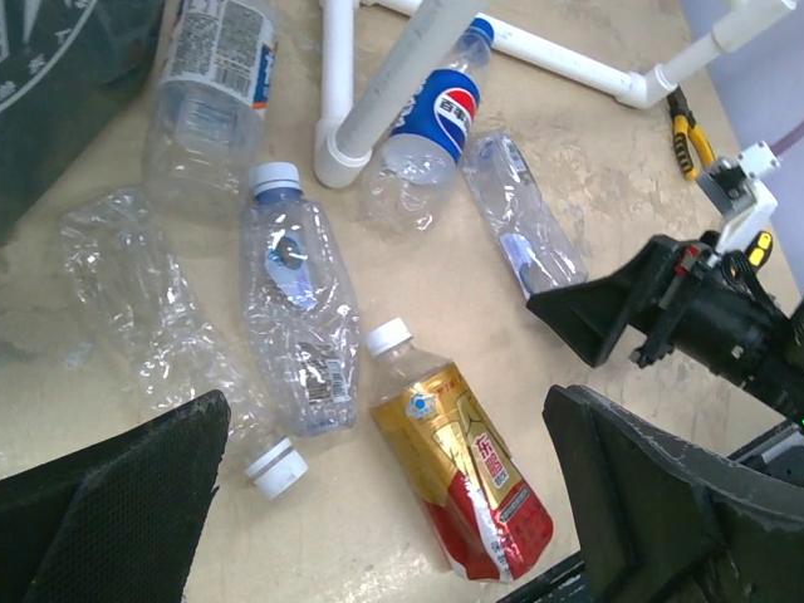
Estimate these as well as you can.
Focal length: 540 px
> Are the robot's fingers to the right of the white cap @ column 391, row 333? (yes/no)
Yes
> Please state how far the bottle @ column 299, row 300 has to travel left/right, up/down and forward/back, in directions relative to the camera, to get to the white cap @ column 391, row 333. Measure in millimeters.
right by 60, down by 22, forward by 7
